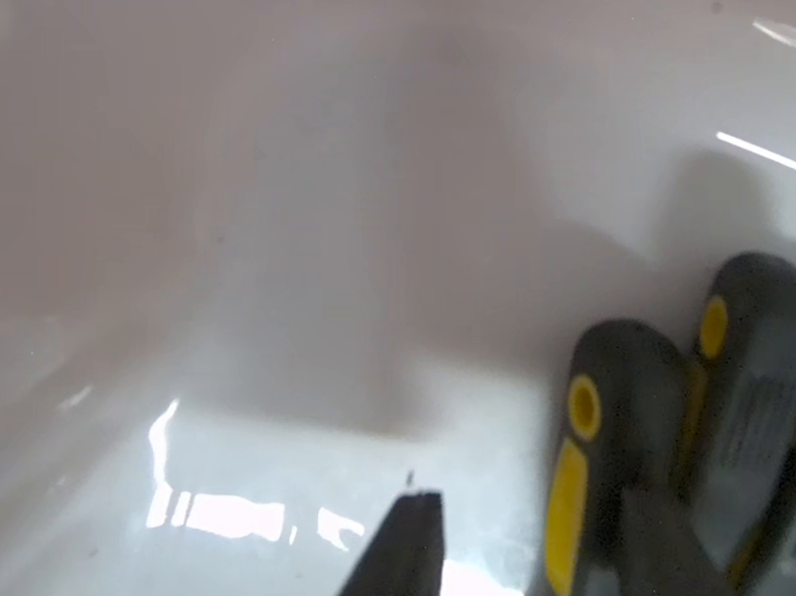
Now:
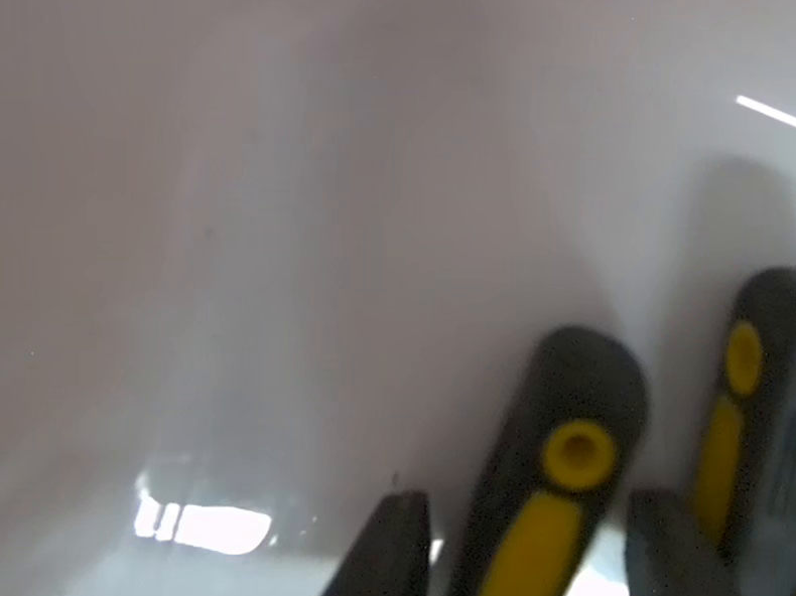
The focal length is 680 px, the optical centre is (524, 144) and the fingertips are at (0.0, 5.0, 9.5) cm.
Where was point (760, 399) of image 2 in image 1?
[722, 364]
